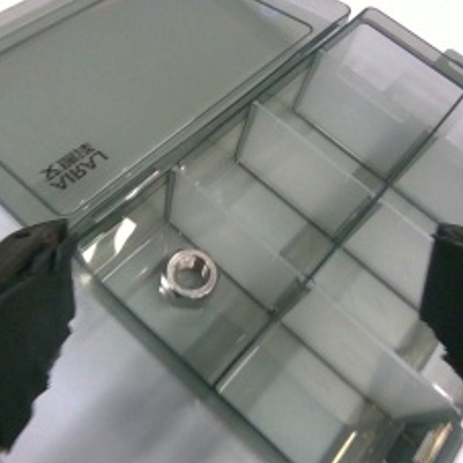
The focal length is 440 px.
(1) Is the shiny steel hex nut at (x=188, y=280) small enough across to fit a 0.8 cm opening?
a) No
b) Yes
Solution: a
